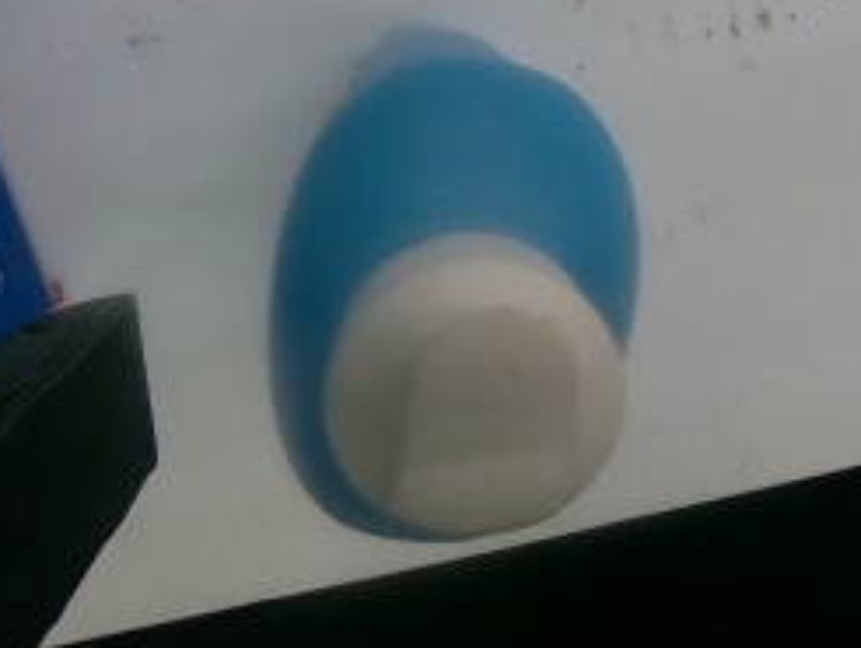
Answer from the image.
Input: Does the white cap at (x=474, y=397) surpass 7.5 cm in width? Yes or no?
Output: no
